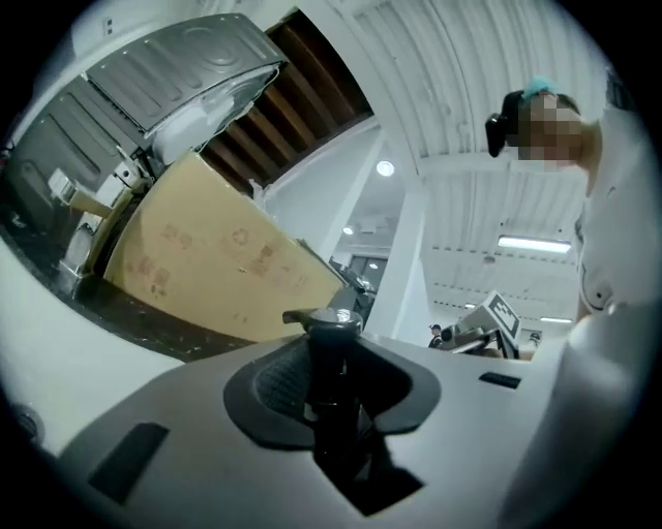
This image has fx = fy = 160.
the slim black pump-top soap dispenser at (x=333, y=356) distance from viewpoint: 0.093 m
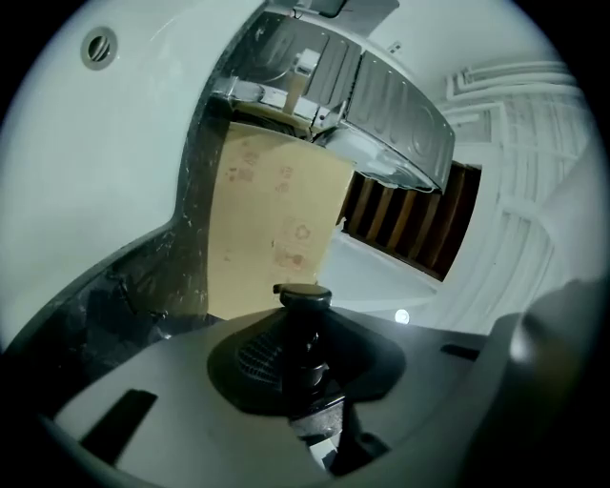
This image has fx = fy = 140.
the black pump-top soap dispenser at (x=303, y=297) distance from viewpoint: 0.092 m
